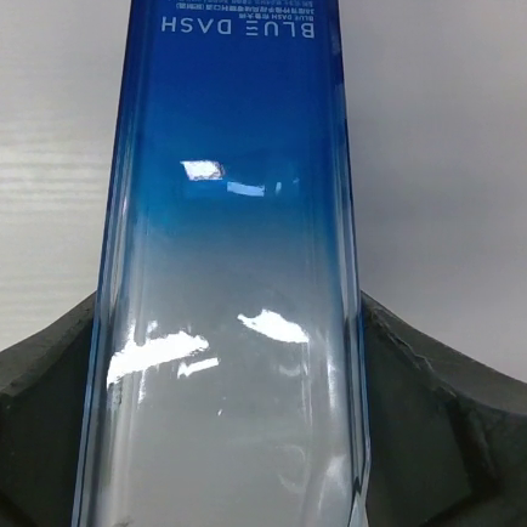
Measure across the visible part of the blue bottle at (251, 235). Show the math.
Physical span ≈ 5.7 cm
Edge pixels: (105, 235), (352, 235)
Span in pixels = 352 - 105 = 247 px
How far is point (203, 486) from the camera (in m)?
0.102
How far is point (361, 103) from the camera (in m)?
0.295
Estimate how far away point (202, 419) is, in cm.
10.6
